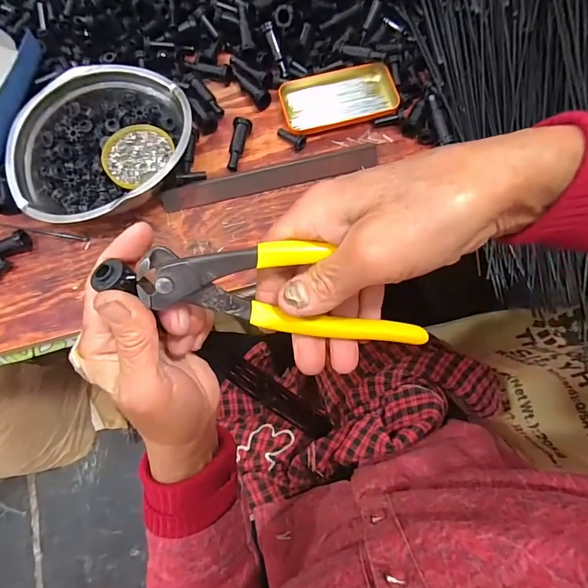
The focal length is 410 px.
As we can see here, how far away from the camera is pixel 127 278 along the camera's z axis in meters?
0.200

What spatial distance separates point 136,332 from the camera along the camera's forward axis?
20.3 centimetres

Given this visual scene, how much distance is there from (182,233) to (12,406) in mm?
696

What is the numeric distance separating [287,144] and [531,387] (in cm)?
67.5

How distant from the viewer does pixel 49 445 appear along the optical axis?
1045 mm

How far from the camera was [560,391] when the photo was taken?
77.9 cm

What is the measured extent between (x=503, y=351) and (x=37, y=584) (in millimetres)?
1297

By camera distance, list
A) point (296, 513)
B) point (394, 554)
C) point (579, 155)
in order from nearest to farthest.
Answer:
point (579, 155)
point (394, 554)
point (296, 513)

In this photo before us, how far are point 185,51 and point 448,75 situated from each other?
0.352 m

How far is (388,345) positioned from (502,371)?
1.164ft

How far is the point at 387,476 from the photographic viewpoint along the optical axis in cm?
42.8

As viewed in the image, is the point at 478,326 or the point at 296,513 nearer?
the point at 296,513

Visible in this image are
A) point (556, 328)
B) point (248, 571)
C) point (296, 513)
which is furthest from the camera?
point (556, 328)

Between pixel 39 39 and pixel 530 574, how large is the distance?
695mm

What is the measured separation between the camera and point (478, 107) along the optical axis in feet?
1.656

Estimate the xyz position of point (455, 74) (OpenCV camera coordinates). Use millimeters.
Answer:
(200, -274, 521)

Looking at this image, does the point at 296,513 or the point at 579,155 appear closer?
the point at 579,155

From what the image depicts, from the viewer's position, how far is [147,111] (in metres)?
0.505

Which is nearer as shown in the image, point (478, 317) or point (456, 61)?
point (456, 61)

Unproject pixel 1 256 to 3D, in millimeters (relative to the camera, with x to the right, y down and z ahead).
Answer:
(-349, -44, 471)

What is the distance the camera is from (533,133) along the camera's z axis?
6.90 inches

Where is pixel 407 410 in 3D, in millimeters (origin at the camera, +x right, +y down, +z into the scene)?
(146, 152, 538)

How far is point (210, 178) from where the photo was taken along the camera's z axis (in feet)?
1.655
